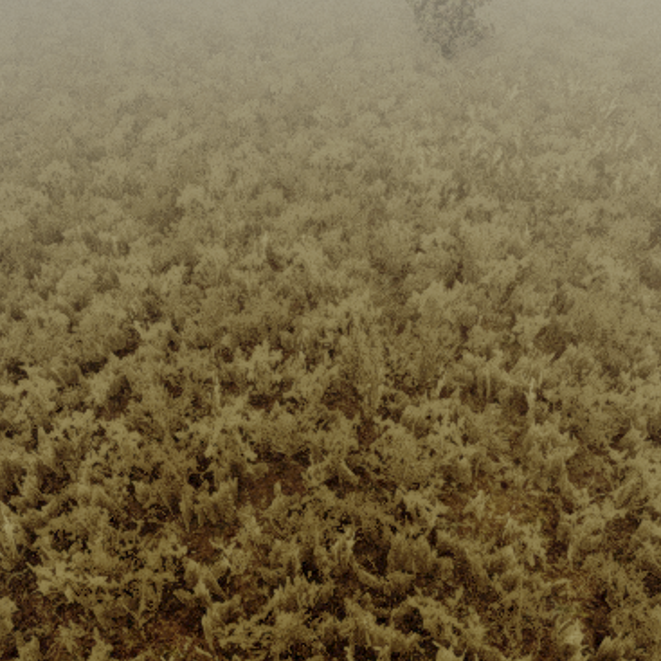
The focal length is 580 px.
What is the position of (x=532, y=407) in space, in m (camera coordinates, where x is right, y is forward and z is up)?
(1.83, 5.58, -0.70)

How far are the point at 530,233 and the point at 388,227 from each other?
194cm

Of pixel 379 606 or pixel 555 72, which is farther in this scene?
pixel 555 72

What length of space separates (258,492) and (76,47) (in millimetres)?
15179

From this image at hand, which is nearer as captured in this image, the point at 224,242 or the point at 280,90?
the point at 224,242

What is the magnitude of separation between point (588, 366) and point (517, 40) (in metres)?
11.4

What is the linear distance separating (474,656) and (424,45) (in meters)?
14.0

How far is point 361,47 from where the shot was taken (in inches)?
576

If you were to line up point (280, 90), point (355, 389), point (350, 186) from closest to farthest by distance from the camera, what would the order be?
point (355, 389), point (350, 186), point (280, 90)

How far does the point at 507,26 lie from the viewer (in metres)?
15.1

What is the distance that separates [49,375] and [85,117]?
319 inches

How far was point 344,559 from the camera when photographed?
14.8 feet

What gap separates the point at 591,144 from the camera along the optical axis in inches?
352

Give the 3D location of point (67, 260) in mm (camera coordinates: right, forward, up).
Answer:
(-3695, 7683, 991)

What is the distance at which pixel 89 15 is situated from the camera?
1923 centimetres

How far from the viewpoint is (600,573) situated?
4.54 metres

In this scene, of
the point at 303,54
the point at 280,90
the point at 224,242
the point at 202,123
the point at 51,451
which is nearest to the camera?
the point at 51,451

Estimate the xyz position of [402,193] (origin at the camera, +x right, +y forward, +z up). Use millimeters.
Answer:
(1054, 8887, 2110)

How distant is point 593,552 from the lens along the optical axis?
4.79m

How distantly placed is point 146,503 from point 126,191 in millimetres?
6338

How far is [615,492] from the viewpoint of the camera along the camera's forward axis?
4.79 metres

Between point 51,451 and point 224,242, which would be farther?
point 224,242

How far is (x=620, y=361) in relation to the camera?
6041mm
